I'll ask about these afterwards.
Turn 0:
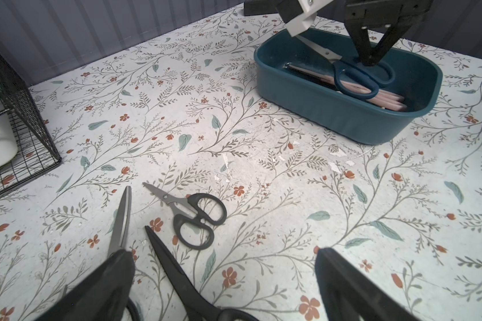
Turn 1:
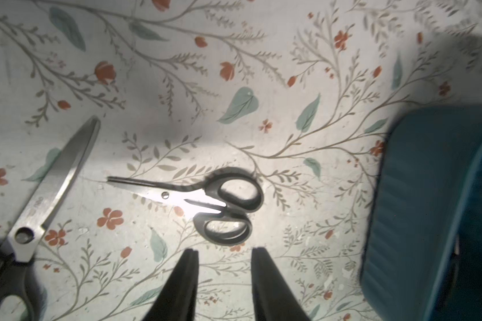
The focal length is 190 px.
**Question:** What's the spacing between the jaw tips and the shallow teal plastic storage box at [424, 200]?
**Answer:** 0.170 meters

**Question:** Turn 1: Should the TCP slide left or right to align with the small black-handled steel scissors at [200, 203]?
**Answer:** Left

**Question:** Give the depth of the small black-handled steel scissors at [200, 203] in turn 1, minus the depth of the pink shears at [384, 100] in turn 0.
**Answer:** -0.139 meters

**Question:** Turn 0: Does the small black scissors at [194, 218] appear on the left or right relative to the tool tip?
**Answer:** Left

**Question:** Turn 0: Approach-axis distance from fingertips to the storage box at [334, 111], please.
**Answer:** 0.189 meters

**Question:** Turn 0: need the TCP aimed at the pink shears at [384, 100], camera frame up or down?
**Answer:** Up

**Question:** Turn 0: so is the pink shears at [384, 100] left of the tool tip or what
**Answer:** No

